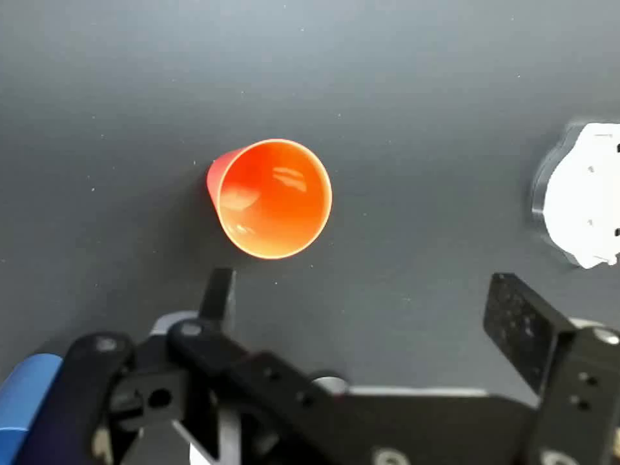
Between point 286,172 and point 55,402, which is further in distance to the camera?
point 286,172

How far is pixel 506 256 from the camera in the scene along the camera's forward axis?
0.636 meters

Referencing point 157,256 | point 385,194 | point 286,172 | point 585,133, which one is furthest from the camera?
point 585,133

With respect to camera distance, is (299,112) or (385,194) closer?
(299,112)

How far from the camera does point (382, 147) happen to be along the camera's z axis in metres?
0.541

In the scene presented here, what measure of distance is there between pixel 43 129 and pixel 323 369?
1.313 feet

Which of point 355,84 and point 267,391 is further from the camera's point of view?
point 355,84

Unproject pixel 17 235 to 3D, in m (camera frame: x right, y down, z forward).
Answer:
(-0.276, 0.003, 0.428)

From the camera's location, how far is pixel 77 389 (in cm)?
8.9

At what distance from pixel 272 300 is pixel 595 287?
47.8 cm

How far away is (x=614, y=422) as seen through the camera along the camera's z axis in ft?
0.281

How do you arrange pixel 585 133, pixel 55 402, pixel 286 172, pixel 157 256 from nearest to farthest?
pixel 55 402, pixel 286 172, pixel 157 256, pixel 585 133

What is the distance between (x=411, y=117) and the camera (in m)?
0.546

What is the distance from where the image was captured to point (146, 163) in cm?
45.5

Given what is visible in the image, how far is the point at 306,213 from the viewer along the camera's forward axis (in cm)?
39.9

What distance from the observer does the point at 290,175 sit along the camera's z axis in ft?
1.386

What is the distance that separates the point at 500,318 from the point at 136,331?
0.416 metres

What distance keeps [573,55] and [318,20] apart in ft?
1.100

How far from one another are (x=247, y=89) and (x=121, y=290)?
0.794 feet

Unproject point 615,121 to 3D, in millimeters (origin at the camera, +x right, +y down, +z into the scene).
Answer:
(398, -145, 654)

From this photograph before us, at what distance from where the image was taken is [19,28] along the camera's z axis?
15.58 inches

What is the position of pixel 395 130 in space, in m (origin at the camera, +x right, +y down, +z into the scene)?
(0.095, -0.115, 0.543)

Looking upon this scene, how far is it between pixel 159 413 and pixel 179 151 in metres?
0.384
